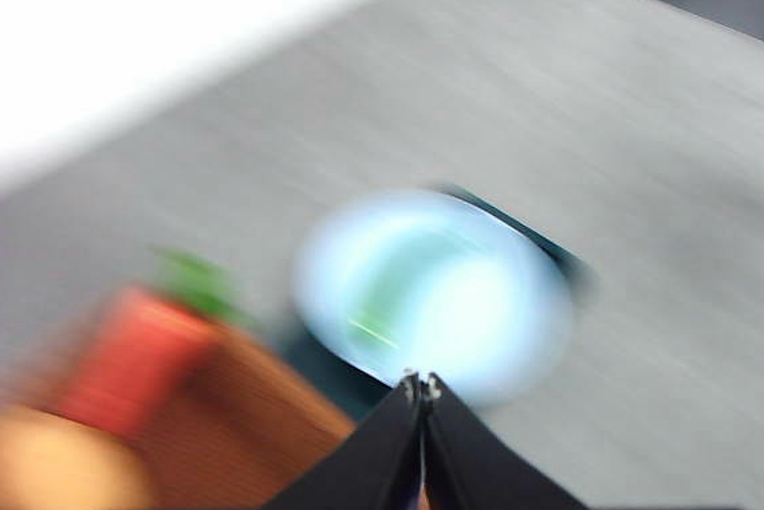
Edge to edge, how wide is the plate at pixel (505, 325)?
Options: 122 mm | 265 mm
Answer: 265 mm
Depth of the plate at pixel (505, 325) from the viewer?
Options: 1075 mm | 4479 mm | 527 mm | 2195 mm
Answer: 527 mm
